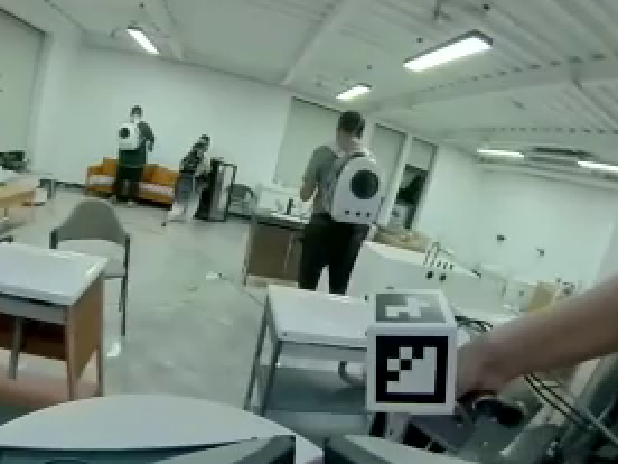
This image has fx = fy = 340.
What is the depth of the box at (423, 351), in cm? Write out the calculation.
Physical size ≈ 6.2 cm
Edges: (368, 351), (455, 351)
Size in the image = 455 − 368 = 87 px
Depth = focal length × physical size / size in the image = 340 × 6.2 / 87 = 24.2 cm
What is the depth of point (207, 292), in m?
2.985
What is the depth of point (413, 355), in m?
0.232
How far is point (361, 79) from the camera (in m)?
4.459
